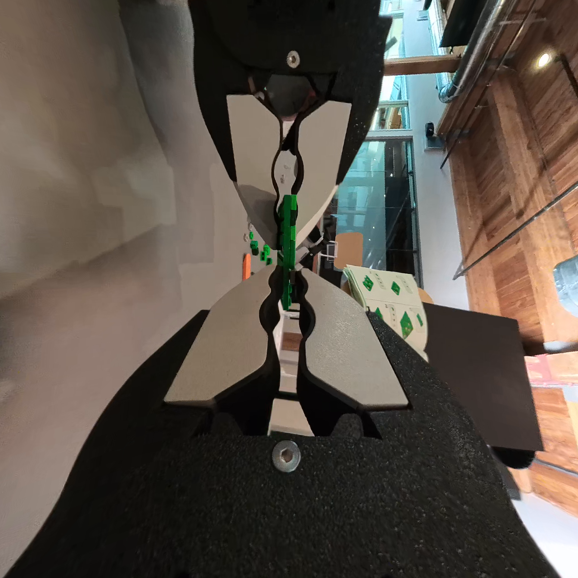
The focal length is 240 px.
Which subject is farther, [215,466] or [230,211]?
[230,211]

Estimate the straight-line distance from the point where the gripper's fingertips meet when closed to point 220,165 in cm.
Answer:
16.6

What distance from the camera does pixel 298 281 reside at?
11.8cm

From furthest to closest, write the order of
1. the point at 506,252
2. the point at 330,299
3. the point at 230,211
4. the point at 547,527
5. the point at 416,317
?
1. the point at 506,252
2. the point at 547,527
3. the point at 416,317
4. the point at 230,211
5. the point at 330,299

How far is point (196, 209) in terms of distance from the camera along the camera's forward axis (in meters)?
0.206

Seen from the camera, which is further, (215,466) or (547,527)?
(547,527)

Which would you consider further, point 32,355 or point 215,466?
point 32,355

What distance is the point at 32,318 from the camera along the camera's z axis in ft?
0.314

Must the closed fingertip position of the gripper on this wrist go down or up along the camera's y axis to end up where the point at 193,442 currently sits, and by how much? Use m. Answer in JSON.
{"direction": "down", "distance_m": 0.042}

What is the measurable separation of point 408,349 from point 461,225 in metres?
5.217

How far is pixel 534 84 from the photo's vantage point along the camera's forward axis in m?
3.304

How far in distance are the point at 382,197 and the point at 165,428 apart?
554.7 cm

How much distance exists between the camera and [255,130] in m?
0.128

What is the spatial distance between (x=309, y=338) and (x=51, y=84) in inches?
5.59

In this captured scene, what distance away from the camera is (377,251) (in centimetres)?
456.8

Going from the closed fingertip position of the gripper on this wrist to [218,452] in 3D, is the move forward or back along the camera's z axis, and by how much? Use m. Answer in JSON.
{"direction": "back", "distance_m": 0.093}

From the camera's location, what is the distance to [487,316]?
0.595 meters

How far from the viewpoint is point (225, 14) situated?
10.0 cm

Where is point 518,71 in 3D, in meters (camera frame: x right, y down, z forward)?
(3.396, -3.213, 3.583)

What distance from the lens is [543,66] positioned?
10.022 feet

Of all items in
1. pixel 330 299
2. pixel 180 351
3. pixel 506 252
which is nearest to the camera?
pixel 180 351

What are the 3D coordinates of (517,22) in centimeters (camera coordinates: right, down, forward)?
(304.3, -355.2, 322.7)

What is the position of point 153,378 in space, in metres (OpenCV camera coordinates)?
(-0.038, 0.025, 0.069)

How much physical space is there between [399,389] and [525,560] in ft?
0.108

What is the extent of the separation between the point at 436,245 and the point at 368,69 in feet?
16.012

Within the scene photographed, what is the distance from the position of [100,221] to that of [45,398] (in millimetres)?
83

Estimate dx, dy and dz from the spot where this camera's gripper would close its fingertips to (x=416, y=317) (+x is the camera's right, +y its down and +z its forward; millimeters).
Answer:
(279, 72, 387)
